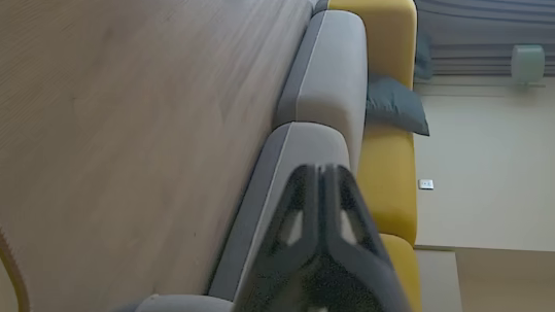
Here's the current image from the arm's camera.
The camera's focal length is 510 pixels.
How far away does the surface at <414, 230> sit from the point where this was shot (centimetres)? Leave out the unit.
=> 239.2
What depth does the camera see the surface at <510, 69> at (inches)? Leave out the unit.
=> 151.2
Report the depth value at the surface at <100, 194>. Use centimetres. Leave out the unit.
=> 93.8
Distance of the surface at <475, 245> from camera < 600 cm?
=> Yes.
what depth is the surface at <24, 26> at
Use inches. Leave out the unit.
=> 28.7
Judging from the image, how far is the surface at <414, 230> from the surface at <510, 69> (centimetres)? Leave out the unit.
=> 216.2
